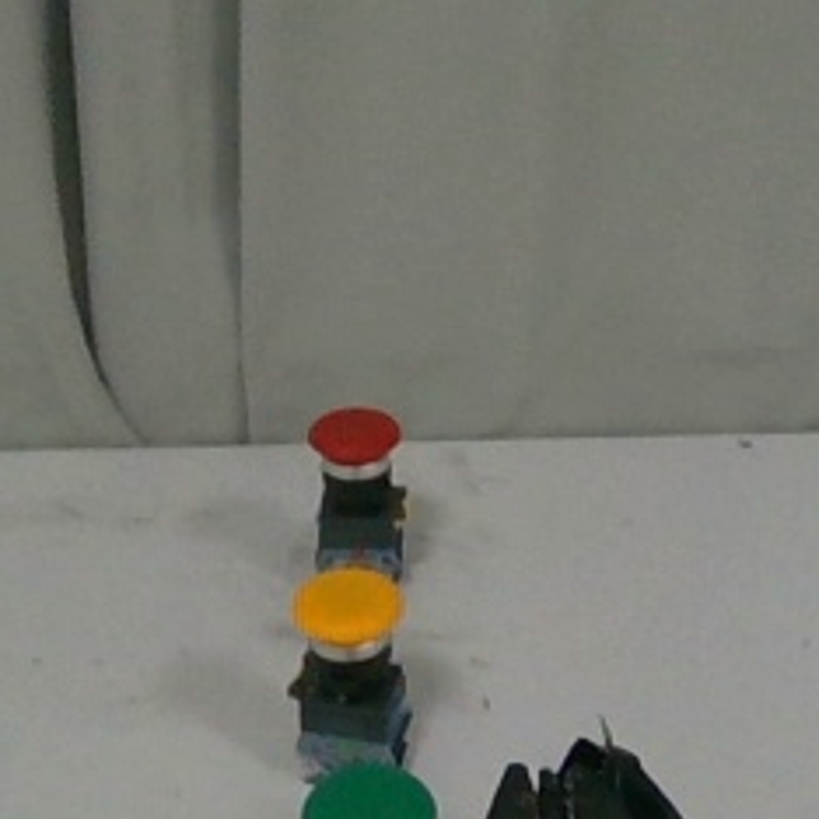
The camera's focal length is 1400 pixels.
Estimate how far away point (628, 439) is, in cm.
71.0
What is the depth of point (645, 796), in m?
0.131
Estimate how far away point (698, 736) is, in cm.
52.9
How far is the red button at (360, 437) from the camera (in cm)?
56.9
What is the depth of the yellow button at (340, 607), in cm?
48.0
